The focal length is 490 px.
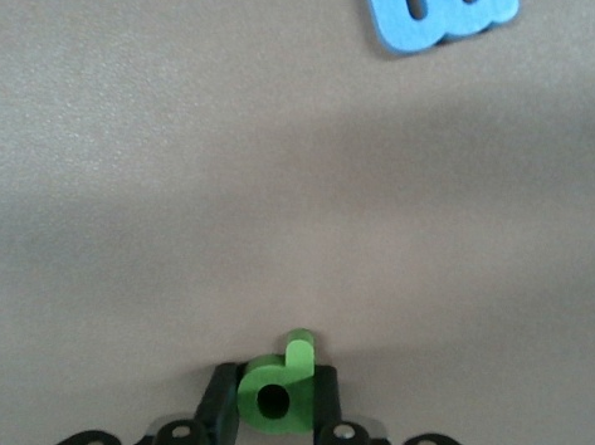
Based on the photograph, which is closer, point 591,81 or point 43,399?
point 591,81

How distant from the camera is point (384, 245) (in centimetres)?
14.6

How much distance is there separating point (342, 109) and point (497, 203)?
53 mm

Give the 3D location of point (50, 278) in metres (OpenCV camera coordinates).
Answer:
(-0.077, 0.017, 0.152)

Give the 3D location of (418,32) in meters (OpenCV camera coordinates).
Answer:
(0.032, -0.050, 0.128)

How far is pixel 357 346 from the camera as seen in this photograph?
0.152 metres

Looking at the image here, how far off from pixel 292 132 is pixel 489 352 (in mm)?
91

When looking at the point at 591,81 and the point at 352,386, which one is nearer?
the point at 591,81

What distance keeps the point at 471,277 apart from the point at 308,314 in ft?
0.166

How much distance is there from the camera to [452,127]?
0.138m

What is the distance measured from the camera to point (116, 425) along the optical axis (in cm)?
16.1

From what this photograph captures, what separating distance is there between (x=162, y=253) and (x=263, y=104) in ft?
0.177

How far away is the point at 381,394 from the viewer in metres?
0.155

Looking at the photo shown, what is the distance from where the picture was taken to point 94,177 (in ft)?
0.476

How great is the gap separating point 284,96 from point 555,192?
0.274 feet

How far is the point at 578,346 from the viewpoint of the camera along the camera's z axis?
149mm

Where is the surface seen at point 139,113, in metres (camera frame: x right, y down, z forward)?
(-0.046, -0.031, 0.141)

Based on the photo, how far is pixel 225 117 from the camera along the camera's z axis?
140mm

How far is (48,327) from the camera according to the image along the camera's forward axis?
0.508ft

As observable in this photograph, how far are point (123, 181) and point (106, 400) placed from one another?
0.239 ft
